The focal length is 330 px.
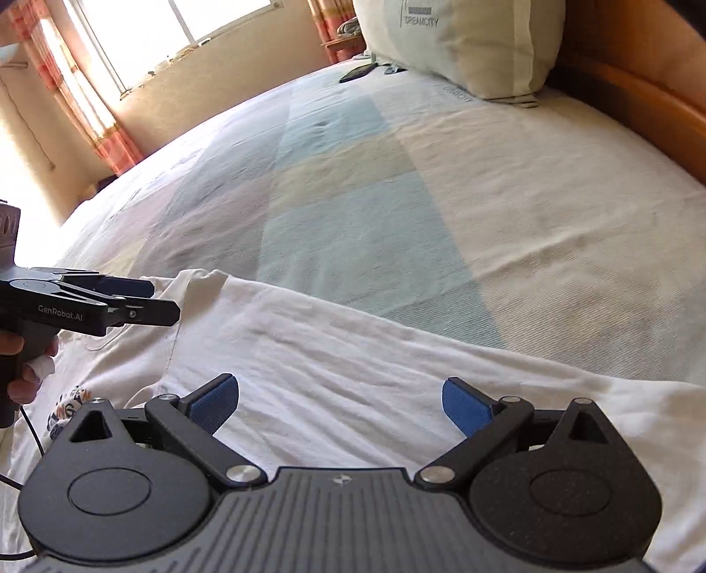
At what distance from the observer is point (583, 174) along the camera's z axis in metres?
0.232

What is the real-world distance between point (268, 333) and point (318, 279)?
0.196 feet

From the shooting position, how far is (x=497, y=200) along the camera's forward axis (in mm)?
250

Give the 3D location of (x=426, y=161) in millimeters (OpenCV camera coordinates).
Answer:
(90, -152, 323)

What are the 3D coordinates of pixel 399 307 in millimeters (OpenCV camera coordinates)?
(38, 3, 219)

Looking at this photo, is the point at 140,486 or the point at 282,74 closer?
the point at 140,486

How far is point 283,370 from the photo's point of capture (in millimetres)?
218

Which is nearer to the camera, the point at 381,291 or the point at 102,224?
the point at 381,291

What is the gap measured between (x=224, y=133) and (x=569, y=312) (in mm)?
922

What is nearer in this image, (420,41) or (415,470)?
(415,470)

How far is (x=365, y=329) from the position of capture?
217mm

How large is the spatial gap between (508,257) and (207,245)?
0.325 meters

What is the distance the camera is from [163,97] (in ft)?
5.929

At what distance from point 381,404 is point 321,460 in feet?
0.153

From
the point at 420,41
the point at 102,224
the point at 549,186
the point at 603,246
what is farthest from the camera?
the point at 102,224

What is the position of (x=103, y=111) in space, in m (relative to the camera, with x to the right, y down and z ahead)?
(-1.807, -1.455, 1.673)

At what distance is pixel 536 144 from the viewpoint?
284 millimetres

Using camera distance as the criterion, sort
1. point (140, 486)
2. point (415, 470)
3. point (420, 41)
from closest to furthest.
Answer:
1. point (140, 486)
2. point (415, 470)
3. point (420, 41)

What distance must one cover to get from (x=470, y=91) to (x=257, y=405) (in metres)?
0.524

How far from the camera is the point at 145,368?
26.2cm

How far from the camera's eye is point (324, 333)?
22.6 centimetres

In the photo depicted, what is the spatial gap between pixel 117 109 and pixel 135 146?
14.75 inches

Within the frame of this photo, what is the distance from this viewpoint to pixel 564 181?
0.772ft
